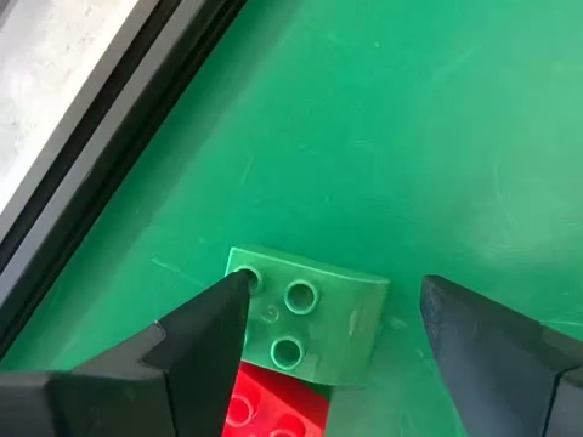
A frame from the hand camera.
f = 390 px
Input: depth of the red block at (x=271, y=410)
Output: Roughly 11.0 cm.
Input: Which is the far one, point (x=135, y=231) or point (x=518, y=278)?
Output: Point (x=135, y=231).
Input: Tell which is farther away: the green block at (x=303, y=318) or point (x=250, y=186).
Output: Point (x=250, y=186).
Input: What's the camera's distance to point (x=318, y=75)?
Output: Roughly 12.2 cm.
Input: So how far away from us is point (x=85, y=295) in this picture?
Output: Roughly 14.0 cm.
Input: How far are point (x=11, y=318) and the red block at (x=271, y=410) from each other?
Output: Roughly 9.8 cm.
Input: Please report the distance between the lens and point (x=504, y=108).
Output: Roughly 11.2 cm.
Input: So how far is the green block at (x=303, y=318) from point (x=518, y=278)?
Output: Roughly 6.4 cm.
